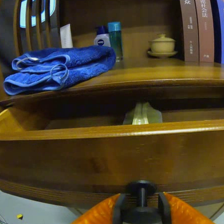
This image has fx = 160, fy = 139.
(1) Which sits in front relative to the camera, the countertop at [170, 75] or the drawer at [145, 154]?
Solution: The drawer
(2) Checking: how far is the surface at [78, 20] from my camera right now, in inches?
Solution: Roughly 18.8 in
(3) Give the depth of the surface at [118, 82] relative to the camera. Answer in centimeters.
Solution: Roughly 21.2 cm
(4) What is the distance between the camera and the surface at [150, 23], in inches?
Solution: Roughly 17.6 in
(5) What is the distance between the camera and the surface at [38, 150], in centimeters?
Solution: Roughly 12.9 cm
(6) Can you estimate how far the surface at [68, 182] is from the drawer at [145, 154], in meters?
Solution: Roughly 0.084 m
